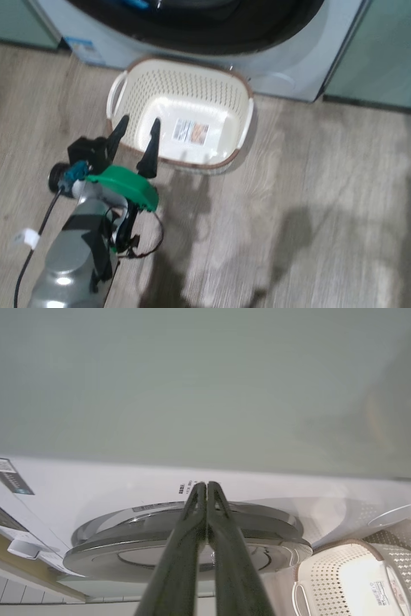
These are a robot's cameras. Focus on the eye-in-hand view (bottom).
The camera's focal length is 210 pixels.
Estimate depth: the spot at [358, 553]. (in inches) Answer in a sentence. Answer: Looking through the camera, the spot at [358, 553] is about 19.5 inches away.
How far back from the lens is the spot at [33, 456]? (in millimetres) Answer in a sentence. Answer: The estimated depth of the spot at [33, 456] from the camera is 179 millimetres.
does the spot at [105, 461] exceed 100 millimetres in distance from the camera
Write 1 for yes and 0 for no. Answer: 1
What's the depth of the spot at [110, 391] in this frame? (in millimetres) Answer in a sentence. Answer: Looking through the camera, the spot at [110, 391] is about 134 millimetres away.
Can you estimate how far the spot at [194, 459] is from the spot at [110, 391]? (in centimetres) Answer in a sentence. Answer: A straight line from the spot at [110, 391] to the spot at [194, 459] would be 9.3 centimetres long.
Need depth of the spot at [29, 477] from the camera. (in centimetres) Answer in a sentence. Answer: In this image, the depth of the spot at [29, 477] is roughly 20.3 centimetres.
